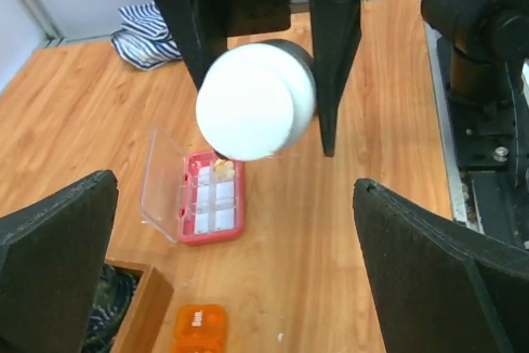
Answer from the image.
estimated width of the white cap seen at <256, 97> (cm) ... 4.4
the white cap seen at <256, 97> camera depth (cm) ... 15.9
